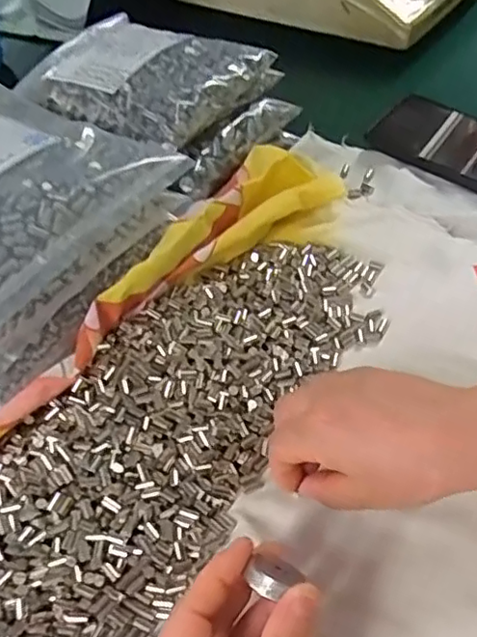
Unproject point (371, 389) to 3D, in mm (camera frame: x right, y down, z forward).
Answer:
(67, 36, 298)

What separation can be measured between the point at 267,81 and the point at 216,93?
0.215 ft

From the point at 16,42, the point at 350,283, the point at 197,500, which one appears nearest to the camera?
the point at 197,500

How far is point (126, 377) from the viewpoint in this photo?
1.306 ft

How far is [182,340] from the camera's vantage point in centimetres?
41.0

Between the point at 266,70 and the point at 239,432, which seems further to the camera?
the point at 266,70

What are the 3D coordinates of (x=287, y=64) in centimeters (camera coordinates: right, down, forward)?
(6.8, -32.2, 81.9)

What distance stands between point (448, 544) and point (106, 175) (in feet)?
1.004

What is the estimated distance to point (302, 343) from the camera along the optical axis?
40.9 cm

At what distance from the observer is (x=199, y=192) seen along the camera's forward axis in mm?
488

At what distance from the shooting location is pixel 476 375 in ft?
1.225

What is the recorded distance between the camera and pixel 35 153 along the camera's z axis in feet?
1.399

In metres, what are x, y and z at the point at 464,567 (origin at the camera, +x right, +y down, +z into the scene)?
(0.117, 0.129, 0.291)

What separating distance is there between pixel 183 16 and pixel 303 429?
66.3 centimetres

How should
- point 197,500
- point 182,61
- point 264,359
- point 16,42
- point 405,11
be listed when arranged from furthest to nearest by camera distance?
point 16,42 > point 405,11 > point 182,61 > point 264,359 > point 197,500

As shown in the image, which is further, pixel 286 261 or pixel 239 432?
pixel 286 261

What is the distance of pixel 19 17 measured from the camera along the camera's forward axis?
83.3 cm

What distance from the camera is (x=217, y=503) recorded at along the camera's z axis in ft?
1.133

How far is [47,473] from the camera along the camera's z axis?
355 mm

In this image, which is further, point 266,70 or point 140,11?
point 140,11

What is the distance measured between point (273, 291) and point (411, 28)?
351 mm

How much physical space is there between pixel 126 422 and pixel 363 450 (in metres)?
0.157

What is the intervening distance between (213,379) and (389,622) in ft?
0.588
